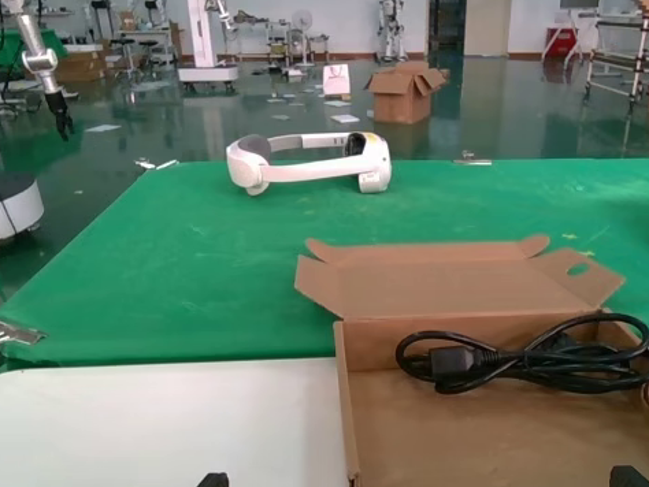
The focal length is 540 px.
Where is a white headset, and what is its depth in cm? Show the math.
Pixel: (366, 159)
Endpoints: (228, 165), (391, 161)
Size in the image = sqrt((391 - 228)**2 + (165 - 161)**2) = 163 px
True size ~ 24.7 cm
Distance = focal length * true size / size in the image = 540 * 24.7 / 163 = 81.8 cm
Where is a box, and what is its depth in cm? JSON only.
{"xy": [508, 456], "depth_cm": 34.6}
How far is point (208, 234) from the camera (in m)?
0.70
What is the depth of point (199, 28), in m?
5.36
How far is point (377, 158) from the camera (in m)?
0.83
